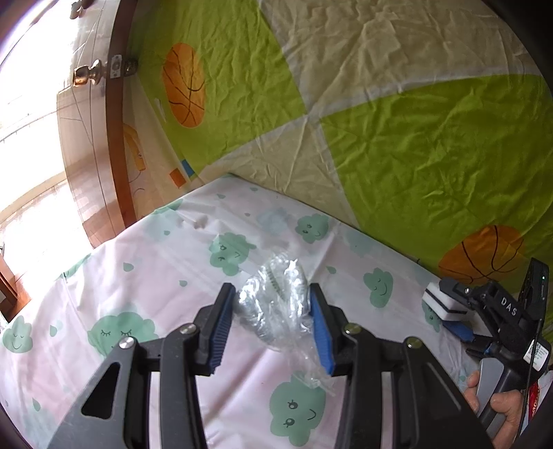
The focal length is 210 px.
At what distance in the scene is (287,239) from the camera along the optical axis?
0.262 meters

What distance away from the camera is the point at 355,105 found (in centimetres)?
18.2

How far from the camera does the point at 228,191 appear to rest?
31.7cm

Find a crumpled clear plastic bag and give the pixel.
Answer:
(275, 304)

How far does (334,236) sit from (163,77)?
43.1 cm

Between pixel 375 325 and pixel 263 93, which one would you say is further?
pixel 263 93

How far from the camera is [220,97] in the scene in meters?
0.258

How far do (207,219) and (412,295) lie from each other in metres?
0.291

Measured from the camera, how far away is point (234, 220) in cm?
26.8

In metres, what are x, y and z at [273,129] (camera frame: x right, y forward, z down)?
(0.004, 0.252, -0.140)

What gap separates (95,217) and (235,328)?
0.785 m

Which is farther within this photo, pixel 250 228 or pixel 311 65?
pixel 250 228

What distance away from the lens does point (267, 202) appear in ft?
1.032

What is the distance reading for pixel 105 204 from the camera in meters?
0.490

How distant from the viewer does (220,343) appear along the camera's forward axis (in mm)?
82

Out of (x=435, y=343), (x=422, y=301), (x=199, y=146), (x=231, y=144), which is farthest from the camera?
(x=199, y=146)

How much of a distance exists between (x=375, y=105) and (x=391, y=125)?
2.6 centimetres

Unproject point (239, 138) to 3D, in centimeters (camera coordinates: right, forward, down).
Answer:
(-4.7, 29.1, -14.7)
